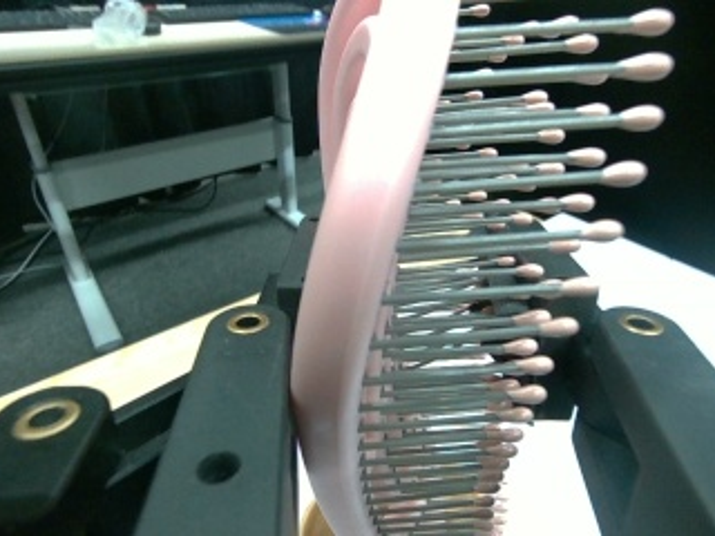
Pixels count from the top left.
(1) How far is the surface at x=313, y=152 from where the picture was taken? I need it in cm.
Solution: 242.4 cm.
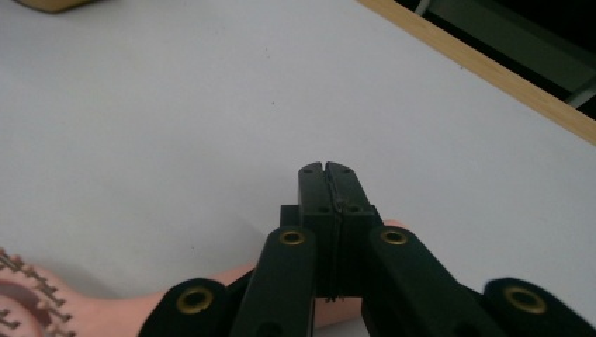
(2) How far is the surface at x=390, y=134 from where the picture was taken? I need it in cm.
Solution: 18.2 cm.
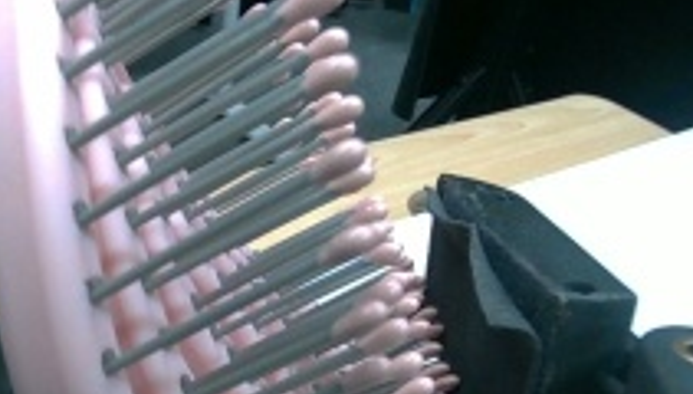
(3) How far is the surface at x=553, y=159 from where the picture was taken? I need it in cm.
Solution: 52.6 cm.
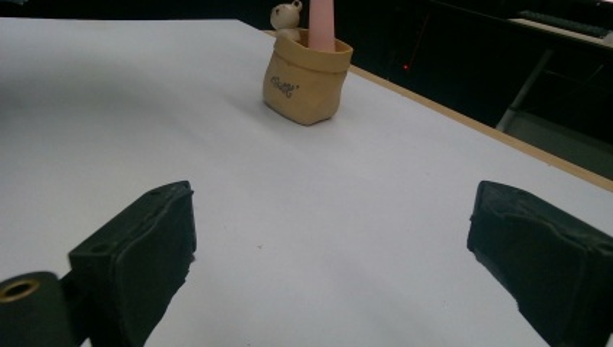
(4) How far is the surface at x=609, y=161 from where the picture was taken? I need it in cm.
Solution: 132.3 cm.
